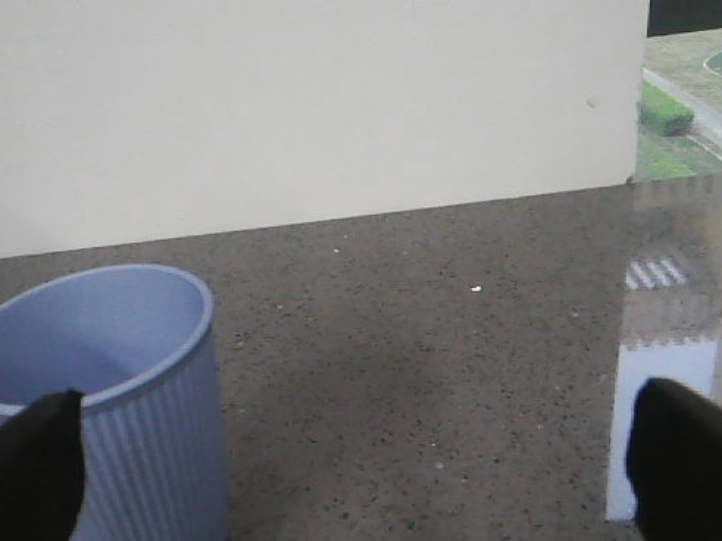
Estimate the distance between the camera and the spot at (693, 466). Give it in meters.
Around 0.098 metres.
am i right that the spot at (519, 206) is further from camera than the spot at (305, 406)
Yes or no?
Yes.
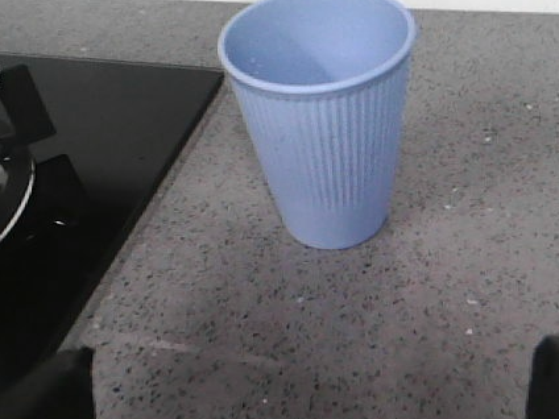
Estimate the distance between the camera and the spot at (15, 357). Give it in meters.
Around 0.294 metres.
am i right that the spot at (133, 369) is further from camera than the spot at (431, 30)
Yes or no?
No.
